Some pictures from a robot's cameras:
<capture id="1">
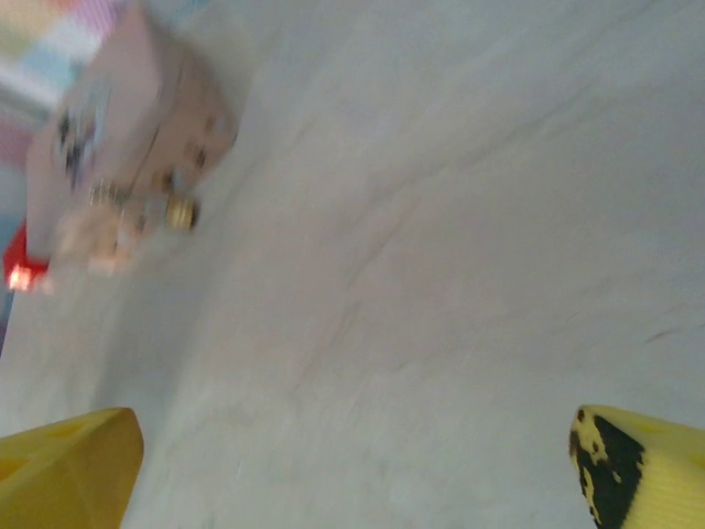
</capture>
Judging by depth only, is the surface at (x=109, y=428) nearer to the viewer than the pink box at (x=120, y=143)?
Yes.
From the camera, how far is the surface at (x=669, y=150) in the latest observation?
22.1 cm.
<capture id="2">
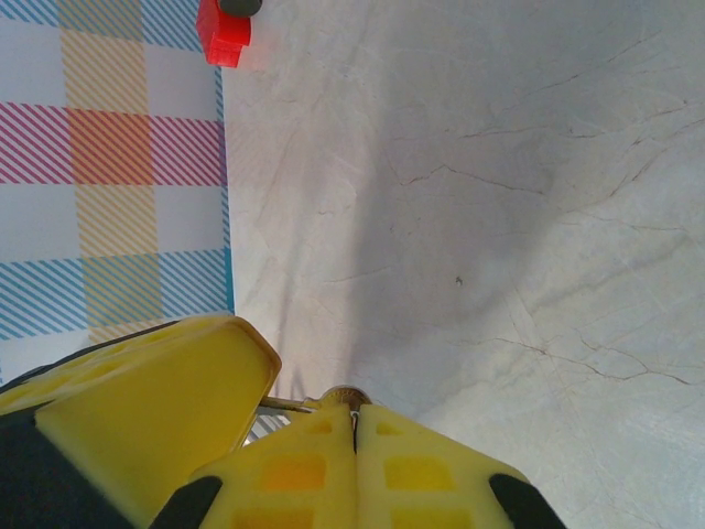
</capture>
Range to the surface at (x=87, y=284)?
51.9 cm.
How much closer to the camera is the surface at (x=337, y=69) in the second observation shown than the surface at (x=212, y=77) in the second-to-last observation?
17.0 cm.
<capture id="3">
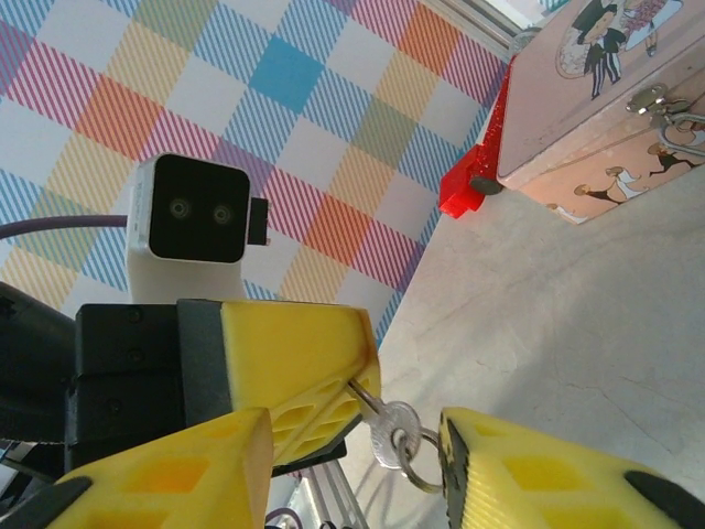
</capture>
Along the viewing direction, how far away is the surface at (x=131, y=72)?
59.7 cm.
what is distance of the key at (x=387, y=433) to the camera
10.1 cm.
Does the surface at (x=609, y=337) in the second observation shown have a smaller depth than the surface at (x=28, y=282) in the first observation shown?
Yes.
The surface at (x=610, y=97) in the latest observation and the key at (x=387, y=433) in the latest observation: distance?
28.1 cm.
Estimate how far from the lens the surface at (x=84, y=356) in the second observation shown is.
11.6 cm.
